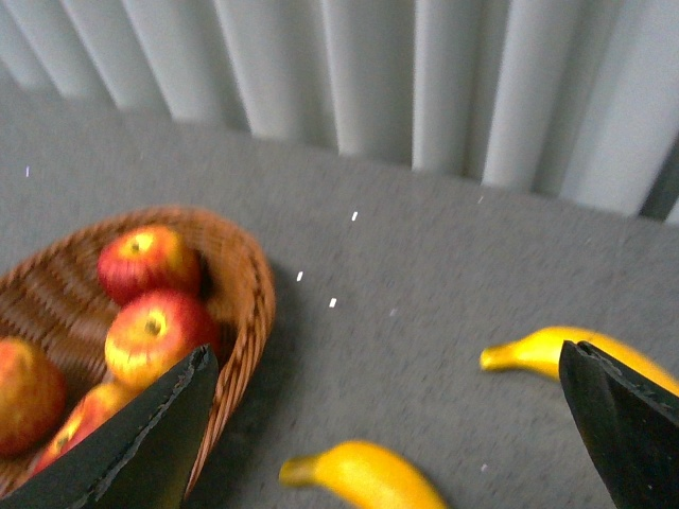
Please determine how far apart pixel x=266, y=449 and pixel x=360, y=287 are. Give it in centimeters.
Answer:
15.5 cm
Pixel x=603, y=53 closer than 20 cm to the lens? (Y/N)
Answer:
N
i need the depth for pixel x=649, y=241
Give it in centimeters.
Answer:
37.5 cm
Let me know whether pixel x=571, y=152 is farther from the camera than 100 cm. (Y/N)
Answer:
N
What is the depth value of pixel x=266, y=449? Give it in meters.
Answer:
0.288 m
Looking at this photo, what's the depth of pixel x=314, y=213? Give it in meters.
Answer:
0.463 m
